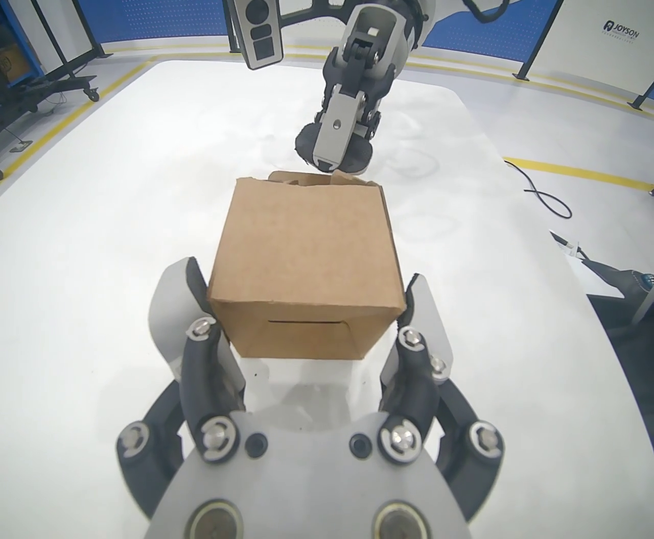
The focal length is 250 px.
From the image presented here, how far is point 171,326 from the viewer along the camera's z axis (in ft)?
0.291

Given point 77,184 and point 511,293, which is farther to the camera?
point 77,184

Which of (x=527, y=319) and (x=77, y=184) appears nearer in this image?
(x=527, y=319)

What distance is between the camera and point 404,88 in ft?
1.456

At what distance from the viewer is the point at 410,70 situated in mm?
2219

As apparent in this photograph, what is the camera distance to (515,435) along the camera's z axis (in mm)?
137

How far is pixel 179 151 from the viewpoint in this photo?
0.287 m

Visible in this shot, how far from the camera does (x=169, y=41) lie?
234.1 cm

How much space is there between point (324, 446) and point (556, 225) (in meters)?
1.605

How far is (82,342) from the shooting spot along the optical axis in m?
0.156

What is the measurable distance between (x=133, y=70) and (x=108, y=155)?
9.675 ft

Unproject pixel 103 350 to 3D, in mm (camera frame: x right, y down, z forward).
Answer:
(-138, 51, 155)

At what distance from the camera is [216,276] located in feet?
0.311

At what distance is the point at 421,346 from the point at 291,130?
1.091 feet

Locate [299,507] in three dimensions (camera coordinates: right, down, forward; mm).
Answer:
(-3, 47, 47)

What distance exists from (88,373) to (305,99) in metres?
0.438

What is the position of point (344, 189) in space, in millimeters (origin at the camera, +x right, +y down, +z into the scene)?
(17, -44, 128)

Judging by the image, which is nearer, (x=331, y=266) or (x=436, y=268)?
(x=331, y=266)

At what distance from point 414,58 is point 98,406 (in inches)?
132.57

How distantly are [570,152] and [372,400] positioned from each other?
2363 millimetres

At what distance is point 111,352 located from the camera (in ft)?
0.505

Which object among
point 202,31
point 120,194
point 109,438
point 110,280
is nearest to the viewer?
point 109,438

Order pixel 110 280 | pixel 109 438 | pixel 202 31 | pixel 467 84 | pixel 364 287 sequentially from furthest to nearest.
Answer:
1. pixel 202 31
2. pixel 467 84
3. pixel 110 280
4. pixel 109 438
5. pixel 364 287
